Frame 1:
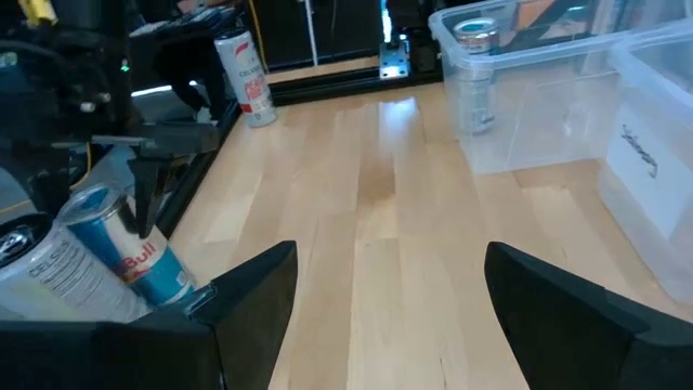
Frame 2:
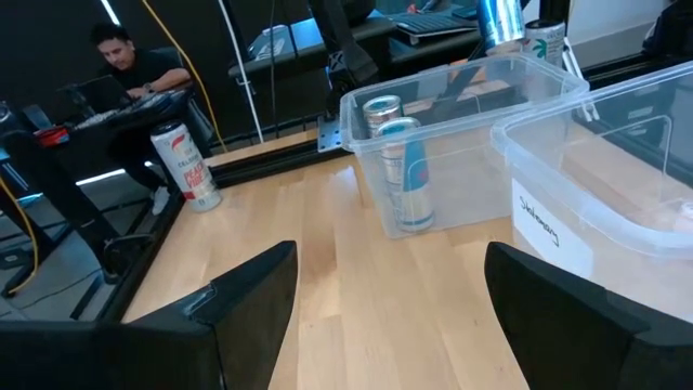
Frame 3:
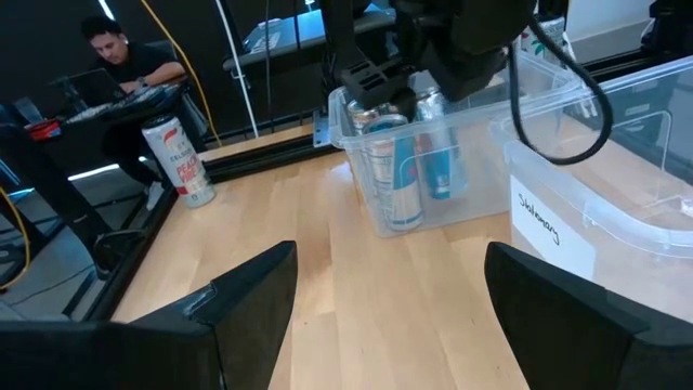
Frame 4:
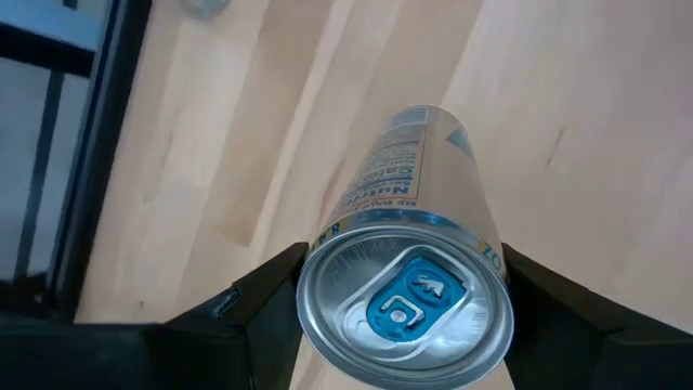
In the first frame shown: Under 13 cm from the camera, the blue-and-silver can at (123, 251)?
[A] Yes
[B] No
B
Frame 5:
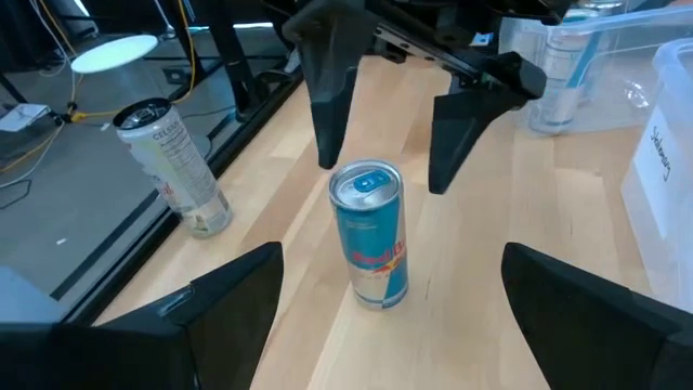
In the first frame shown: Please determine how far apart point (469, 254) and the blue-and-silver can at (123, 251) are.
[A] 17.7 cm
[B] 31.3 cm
B
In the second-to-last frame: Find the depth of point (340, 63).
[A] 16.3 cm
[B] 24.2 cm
B
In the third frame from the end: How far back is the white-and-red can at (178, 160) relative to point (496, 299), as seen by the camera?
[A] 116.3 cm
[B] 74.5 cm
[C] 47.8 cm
C
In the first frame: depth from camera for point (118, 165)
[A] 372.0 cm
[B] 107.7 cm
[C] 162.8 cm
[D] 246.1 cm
D
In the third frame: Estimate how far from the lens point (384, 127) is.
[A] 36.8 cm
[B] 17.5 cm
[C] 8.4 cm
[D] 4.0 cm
A
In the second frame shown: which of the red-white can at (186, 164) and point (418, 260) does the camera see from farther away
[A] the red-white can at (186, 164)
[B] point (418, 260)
A
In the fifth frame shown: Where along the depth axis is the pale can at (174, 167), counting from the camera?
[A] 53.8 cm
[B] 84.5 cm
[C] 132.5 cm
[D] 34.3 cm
D
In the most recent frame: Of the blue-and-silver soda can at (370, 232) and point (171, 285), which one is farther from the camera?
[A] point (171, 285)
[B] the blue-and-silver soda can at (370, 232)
A
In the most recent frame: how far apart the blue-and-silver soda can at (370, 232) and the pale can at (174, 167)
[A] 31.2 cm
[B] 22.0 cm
B
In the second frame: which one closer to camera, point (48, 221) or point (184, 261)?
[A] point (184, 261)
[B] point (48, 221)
A
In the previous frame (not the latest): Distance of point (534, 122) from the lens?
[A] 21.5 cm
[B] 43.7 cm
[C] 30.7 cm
A
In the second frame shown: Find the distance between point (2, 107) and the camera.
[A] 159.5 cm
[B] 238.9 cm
A
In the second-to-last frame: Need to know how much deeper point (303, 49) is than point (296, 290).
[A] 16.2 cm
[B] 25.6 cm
A
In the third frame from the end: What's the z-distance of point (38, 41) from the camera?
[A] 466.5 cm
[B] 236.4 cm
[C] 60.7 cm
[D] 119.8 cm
B
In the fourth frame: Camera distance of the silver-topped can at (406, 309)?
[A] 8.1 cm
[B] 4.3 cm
A
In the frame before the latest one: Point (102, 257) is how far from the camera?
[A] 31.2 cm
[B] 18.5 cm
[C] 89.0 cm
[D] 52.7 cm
A
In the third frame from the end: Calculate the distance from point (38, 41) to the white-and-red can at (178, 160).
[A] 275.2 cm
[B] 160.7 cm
A
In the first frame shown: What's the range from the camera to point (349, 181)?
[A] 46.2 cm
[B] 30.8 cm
A
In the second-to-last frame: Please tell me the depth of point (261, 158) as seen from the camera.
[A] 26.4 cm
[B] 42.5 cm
A
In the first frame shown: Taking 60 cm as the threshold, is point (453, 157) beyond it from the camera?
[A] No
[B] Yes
A
